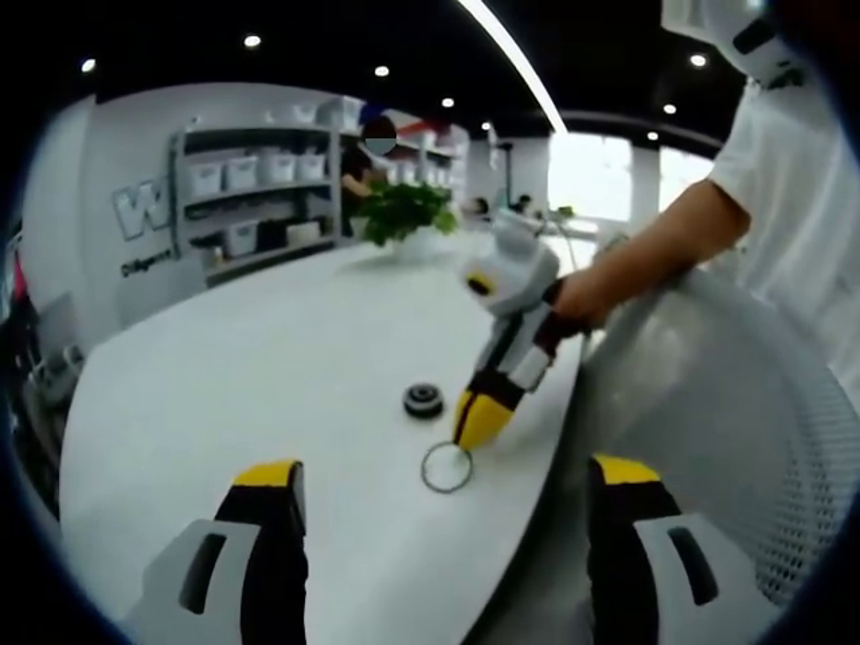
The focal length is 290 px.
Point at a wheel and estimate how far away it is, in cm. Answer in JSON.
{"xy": [423, 398], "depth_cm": 28.7}
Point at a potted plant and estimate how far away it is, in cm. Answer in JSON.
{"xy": [405, 207], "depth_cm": 84.1}
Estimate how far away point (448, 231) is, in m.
0.960
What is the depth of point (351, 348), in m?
0.423
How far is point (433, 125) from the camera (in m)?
3.494
